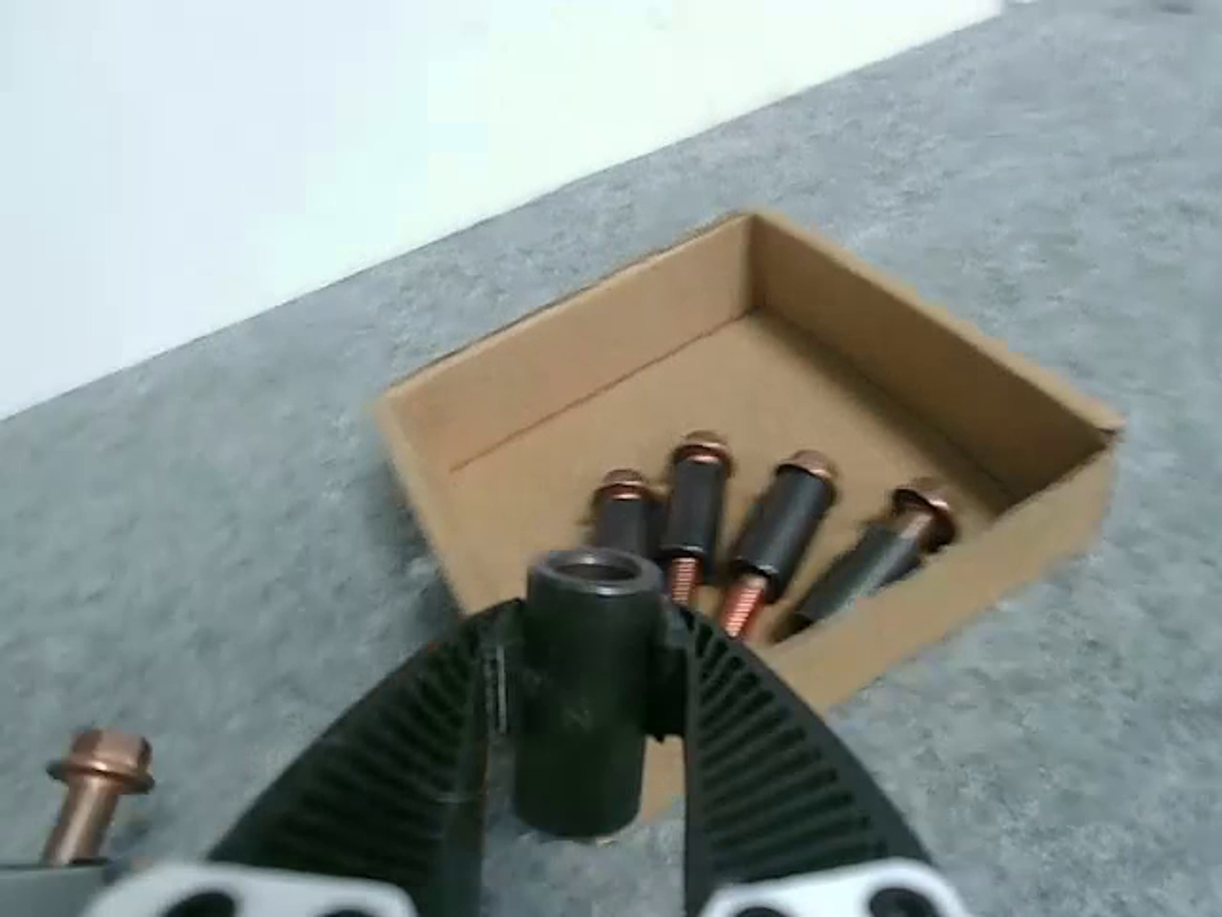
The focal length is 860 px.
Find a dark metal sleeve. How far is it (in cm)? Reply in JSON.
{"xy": [592, 612], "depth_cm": 11.5}
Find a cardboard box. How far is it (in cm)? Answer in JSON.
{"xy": [753, 333], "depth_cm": 31.5}
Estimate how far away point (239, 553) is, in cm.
30.3
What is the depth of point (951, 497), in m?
0.225
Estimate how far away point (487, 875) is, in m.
0.199
